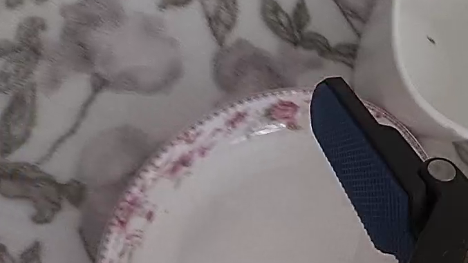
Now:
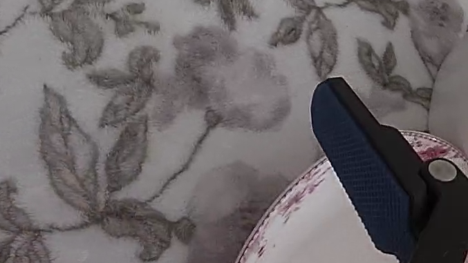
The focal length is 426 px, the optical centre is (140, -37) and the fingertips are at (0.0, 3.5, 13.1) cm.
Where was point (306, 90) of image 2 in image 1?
[201, 53]
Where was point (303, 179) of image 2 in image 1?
[181, 140]
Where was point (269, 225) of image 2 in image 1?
[151, 188]
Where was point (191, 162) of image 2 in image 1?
[77, 126]
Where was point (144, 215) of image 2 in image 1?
[35, 177]
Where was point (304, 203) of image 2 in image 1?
[196, 167]
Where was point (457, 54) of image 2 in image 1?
[381, 5]
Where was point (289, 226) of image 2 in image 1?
[182, 190]
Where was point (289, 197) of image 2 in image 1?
[169, 159]
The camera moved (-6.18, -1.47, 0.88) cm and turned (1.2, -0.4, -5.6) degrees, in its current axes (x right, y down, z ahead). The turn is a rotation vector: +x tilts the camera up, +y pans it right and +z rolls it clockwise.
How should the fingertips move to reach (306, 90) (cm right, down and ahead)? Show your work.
Same point in image 1: (201, 53)
Lens distortion: too large to triangulate
Depth: about 21.2 cm
Right of the camera: about 9.1 cm
Down from the camera: about 6.9 cm
From the fingertips = (right, down, depth) - fingertips = (9.1, 6.9, 21.2) - (0.0, 3.5, 13.1) = (9.1, 3.4, 8.1) cm
Would closing now pinch that exact spot? no
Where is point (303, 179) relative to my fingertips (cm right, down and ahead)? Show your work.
Same point in image 1: (181, 140)
Lens distortion: too large to triangulate
Depth: about 16.1 cm
Right of the camera: about 7.2 cm
Down from the camera: about 9.6 cm
From the fingertips = (right, down, depth) - fingertips = (7.2, 9.6, 16.1) - (0.0, 3.5, 13.1) = (7.2, 6.1, 3.0) cm
Would closing now pinch that exact spot? no
